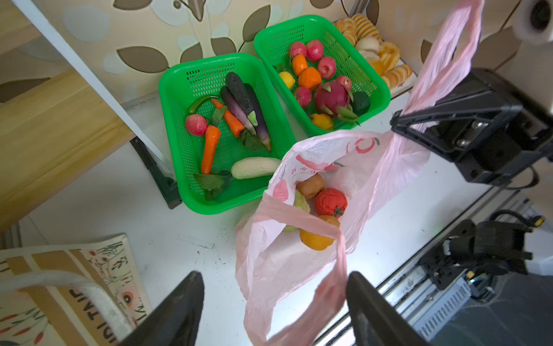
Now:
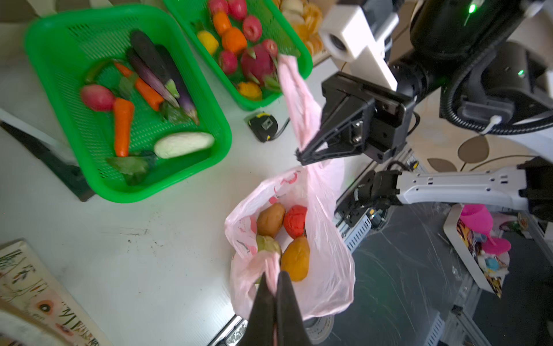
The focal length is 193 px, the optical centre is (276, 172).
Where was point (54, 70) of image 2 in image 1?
[172, 103]
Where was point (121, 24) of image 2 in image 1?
[222, 69]
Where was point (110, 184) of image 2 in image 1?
[193, 195]
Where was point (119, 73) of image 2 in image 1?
[213, 106]
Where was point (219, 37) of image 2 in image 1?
[296, 76]
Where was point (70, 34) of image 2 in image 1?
[187, 78]
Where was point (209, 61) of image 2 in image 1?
[288, 95]
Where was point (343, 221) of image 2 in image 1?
[428, 279]
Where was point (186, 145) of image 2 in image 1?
[257, 168]
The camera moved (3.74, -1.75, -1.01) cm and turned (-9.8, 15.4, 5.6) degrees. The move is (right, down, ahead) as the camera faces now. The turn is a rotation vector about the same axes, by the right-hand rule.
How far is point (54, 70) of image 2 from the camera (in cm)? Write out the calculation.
Same point in image 1: (172, 103)
Lens distortion: small, but non-square pixels can throw off triangulation
Depth: about 36.4 cm
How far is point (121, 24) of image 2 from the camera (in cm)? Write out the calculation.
Same point in image 1: (222, 69)
Lens distortion: small, but non-square pixels can throw off triangulation
Depth: about 42.3 cm
